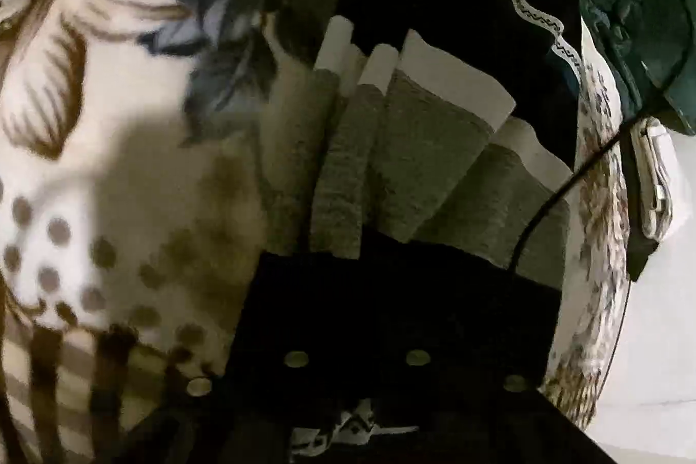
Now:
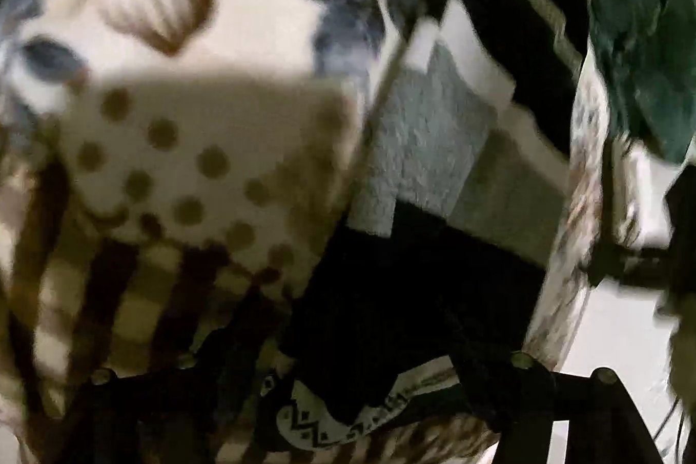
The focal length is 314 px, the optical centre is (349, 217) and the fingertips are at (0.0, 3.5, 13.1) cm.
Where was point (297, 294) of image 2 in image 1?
[218, 370]
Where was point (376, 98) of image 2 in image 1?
[275, 147]
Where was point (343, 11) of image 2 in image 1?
[219, 59]
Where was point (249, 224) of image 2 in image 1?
[151, 307]
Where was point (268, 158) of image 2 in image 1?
[154, 240]
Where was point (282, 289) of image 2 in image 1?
[200, 366]
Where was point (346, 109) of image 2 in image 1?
[232, 170]
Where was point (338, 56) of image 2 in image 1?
[216, 112]
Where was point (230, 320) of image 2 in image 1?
[159, 395]
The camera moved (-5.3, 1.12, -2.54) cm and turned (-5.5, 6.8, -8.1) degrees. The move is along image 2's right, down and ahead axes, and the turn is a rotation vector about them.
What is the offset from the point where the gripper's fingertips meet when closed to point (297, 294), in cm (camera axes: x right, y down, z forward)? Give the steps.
In image 1: (218, 370)
Lens distortion: too large to triangulate
Estimated depth ≈ 13.4 cm
Right of the camera = (x − centre x) × depth / focal length = (297 − 349) × 13.4 / 314 = -2.2 cm
Down from the camera = (y − centre y) × depth / focal length = (294 − 217) × 13.4 / 314 = 3.3 cm
From the fingertips = (right, down, depth) − fingertips = (-2.2, 3.3, 13.4) − (0.0, 3.5, 13.1) = (-2.2, -0.2, 0.3) cm
Is that point where the fingertips would close? maybe
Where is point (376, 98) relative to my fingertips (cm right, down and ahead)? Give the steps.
In image 1: (275, 147)
Lens distortion: small
With the camera's turn undone = (275, 147) rotated by (5.5, -6.8, 8.1) degrees = (245, 98)
Disparity in x = 245 − 376 = -131 px
Pixels from centre = 245 − 349 = -104 px
Depth = (focal length × move right − pixels from centre × move ahead) / disparity = (314 × (-5.3) − (-104) × (-2.54)) / (-131) = (-1664.2 − 264.16) / (-131) = -1928.36 / (-131) = 14.7 cm
Right of the camera ≈ 1.3 cm
Down from the camera ≈ -5.9 cm
From the fingertips = (right, down, depth) − fingertips = (1.3, -5.9, 14.7) − (0.0, 3.5, 13.1) = (1.3, -9.4, 1.6) cm
Is that point where the fingertips would close? no
